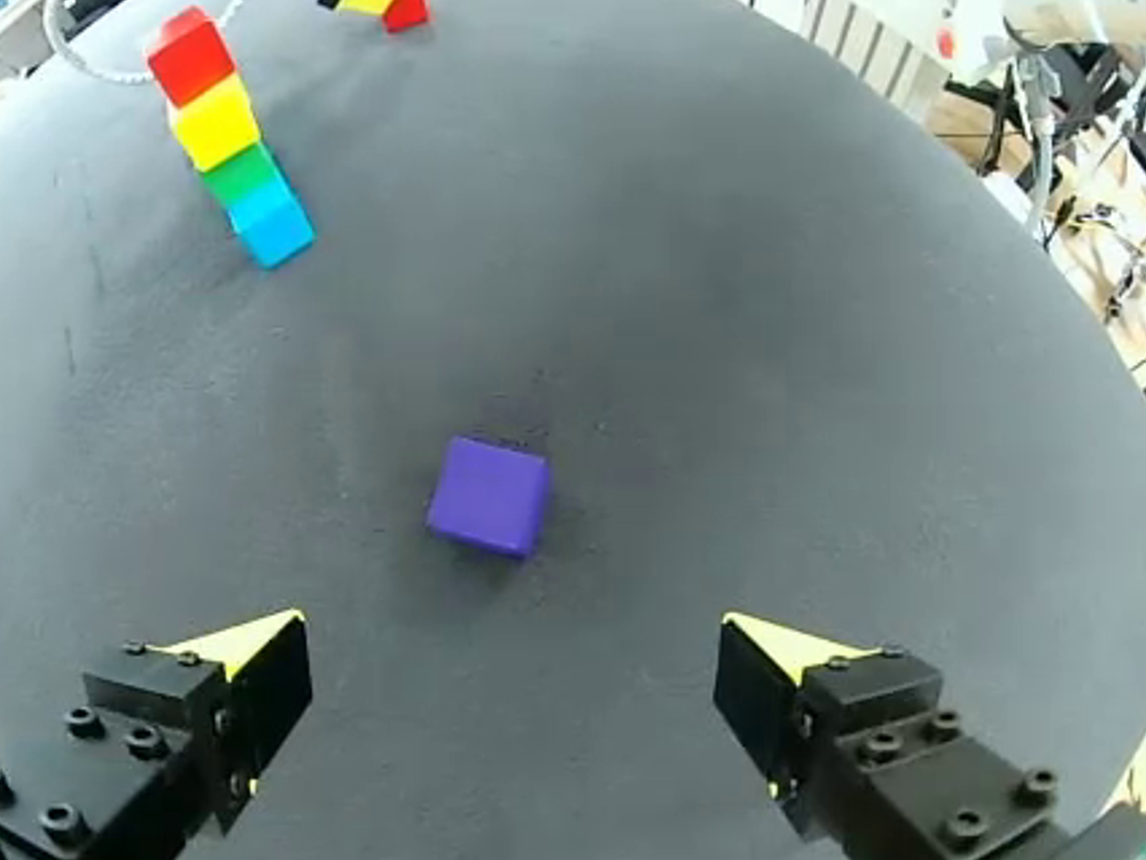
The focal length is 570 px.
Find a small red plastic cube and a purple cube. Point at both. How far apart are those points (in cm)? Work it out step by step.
Small red plastic cube: at (189, 55), depth: about 16.0 cm
Purple cube: at (493, 490), depth: about 17.3 cm
Difference across the image: about 20.1 cm
Depth difference = 17.3 - 16.0 = 1.3 cm
Straight-line distance = sqrt(difference across the image^2 + depth difference^2) = sqrt(20.1^2 + 1.3^2) = 20.1 cm
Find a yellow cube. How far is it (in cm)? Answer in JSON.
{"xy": [211, 127], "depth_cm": 18.5}
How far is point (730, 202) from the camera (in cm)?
23.7
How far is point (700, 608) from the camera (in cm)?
18.0
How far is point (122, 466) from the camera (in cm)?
22.5
